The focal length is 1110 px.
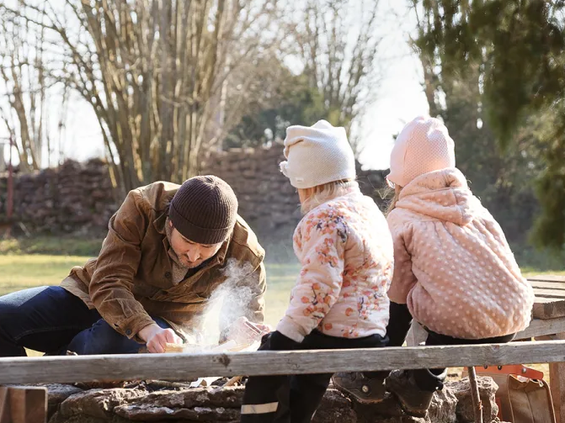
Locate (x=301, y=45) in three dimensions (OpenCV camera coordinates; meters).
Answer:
(0.54, -4.66, 31.38)

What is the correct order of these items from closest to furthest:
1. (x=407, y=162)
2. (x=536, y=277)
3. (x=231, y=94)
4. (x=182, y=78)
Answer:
1. (x=407, y=162)
2. (x=536, y=277)
3. (x=182, y=78)
4. (x=231, y=94)

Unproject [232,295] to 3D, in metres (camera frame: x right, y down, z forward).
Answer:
(-0.23, 0.40, 5.20)

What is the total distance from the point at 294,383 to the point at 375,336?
357mm

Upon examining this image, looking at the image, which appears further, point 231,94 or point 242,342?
point 231,94

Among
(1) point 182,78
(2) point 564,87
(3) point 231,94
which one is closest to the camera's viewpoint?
(2) point 564,87

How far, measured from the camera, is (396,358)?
3.81 metres

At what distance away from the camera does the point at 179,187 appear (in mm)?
4811

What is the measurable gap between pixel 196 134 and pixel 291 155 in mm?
17817

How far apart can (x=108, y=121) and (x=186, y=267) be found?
1720 cm

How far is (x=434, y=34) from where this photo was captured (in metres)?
3.09

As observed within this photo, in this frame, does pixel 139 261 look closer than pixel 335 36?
Yes

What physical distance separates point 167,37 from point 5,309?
16387 mm

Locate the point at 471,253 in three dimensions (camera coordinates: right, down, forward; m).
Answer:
(0.76, 0.17, 4.42)

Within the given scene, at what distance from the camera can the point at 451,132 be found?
2243cm

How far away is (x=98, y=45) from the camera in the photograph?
68.1 ft

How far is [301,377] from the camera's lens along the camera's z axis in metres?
4.20

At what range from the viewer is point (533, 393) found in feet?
17.5

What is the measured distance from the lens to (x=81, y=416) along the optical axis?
4482mm

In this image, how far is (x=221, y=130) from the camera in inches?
1303

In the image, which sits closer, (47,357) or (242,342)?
(47,357)

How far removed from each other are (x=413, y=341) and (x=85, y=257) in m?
16.3

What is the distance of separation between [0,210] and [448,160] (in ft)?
79.7
